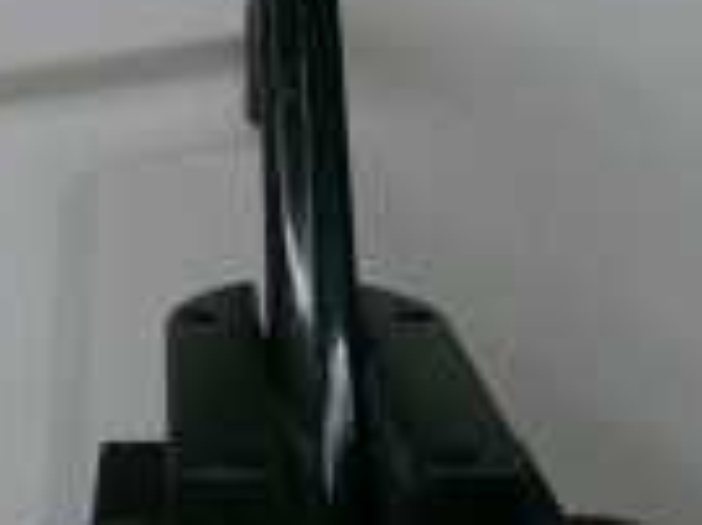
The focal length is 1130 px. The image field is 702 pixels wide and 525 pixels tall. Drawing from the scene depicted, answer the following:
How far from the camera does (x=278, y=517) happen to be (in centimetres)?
7.6

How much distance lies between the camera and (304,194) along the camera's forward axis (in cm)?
9.5

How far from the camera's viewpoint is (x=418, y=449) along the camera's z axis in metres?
0.08

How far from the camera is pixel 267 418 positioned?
83mm

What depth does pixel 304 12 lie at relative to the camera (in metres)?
0.10

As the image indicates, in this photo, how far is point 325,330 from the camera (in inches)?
3.62
